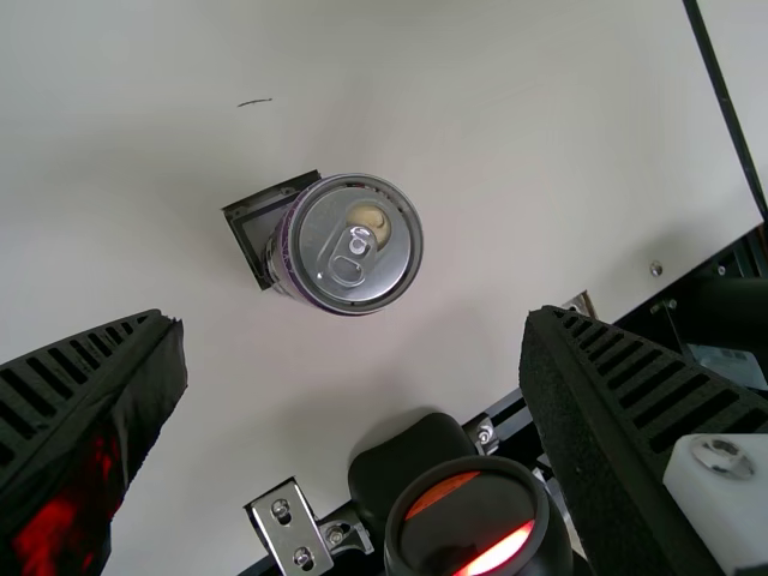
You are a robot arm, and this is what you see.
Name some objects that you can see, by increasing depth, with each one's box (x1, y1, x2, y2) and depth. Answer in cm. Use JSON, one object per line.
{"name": "silver soda can", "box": [265, 174, 424, 316], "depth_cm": 17.9}
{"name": "black square bracket", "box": [222, 170, 322, 290], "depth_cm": 31.4}
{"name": "metal bracket", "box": [246, 478, 373, 576], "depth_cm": 32.3}
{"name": "metal bracket", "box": [463, 414, 499, 455], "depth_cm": 37.1}
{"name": "metal bracket", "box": [559, 290, 598, 319], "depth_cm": 39.8}

